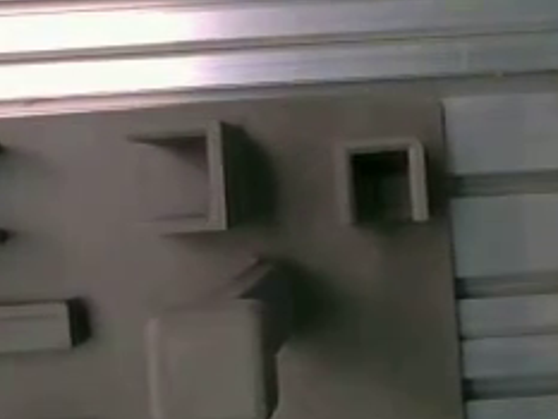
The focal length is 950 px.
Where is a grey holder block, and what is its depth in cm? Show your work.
Pixel: (211, 372)
Opposite edges: (147, 348), (279, 348)
Apparent span = 279 - 147 = 132 px
Actual span ≈ 3.1 cm
Depth = focal length * actual span / apparent span = 950 * 3.1 / 132 = 22.3 cm
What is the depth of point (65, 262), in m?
0.362
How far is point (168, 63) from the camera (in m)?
0.373
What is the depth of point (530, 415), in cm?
37.1
